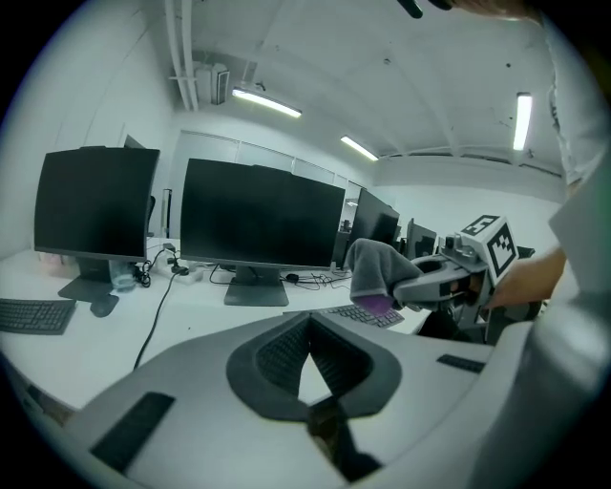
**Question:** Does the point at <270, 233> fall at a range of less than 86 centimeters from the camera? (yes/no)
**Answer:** yes

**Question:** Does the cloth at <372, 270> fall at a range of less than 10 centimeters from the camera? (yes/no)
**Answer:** no

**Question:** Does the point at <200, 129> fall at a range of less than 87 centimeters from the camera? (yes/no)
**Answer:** no

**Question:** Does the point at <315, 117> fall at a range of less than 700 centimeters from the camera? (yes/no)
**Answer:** yes

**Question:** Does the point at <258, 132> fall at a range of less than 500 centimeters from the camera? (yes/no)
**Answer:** yes

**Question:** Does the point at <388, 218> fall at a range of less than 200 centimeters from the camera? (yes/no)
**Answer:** yes

